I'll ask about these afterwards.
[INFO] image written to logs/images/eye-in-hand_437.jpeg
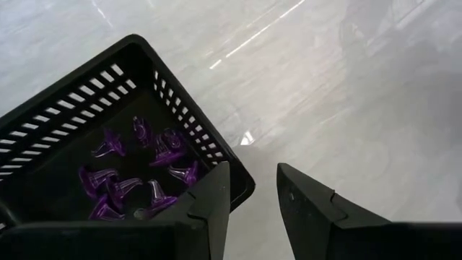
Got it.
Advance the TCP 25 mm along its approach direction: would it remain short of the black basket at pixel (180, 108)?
Yes
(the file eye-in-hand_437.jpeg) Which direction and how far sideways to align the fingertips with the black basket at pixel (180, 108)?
Left 44 mm
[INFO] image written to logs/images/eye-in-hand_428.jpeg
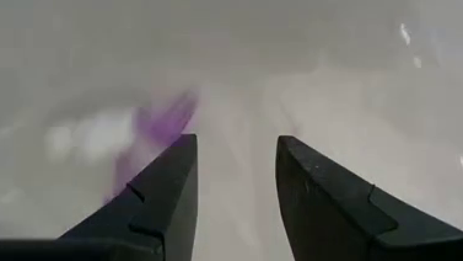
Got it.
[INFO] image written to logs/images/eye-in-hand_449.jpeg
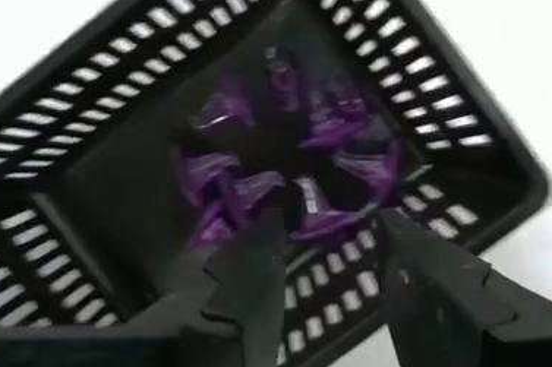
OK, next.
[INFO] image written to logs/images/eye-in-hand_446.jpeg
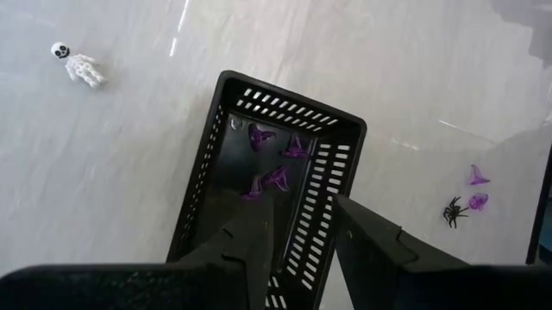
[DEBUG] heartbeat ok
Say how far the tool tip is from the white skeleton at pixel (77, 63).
Approx. 187 mm
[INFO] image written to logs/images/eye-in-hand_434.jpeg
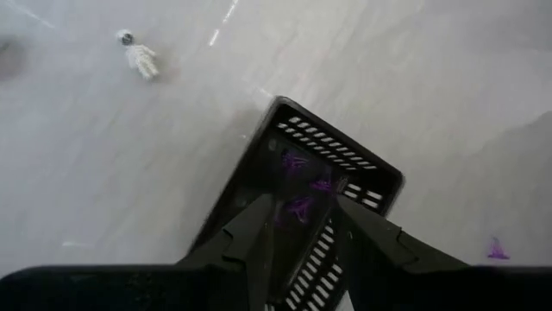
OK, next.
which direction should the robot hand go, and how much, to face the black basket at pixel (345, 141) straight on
Right 35 mm, up 1 mm
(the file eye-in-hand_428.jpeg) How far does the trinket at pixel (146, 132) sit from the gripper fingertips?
Approx. 55 mm
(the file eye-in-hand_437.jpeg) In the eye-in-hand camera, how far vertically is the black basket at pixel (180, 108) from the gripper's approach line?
Up 19 mm
